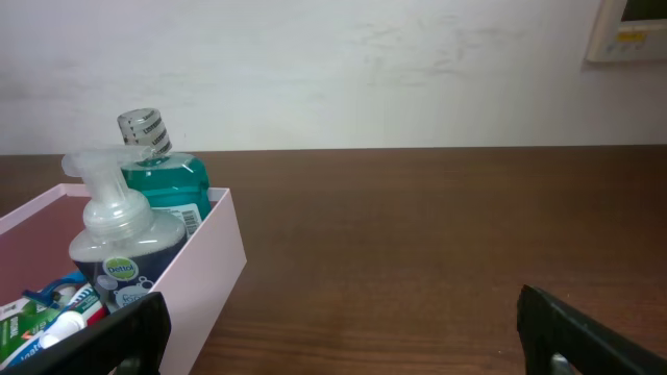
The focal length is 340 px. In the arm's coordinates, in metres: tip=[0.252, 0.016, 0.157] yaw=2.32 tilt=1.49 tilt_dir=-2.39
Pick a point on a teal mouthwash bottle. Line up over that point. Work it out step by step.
Teal mouthwash bottle: pixel (170, 177)
Where the gripper would land: below the image
Offset right in the image ≈ -0.134 m
Offset up in the image ≈ 0.178 m
Image right, in the arm's axes = (cos(yaw), sin(yaw)) = (cos(2.32), sin(2.32)) = (-0.681, 0.732)
Image up, in the arm's axes = (-sin(yaw), cos(yaw)) = (-0.732, -0.681)
Move = offset right × image right + offset up × image up = -0.134 × (-0.681, 0.732) + 0.178 × (-0.732, -0.681) = (-0.039, -0.219) m
New position = tip + move = (0.252, 0.016) + (-0.039, -0.219) = (0.213, -0.203) m
Length of the move = √((-0.039)² + (-0.219)²) = 0.222 m
Lined up already (within 0.02 m)? 0.222 ≥ 0.02, so no
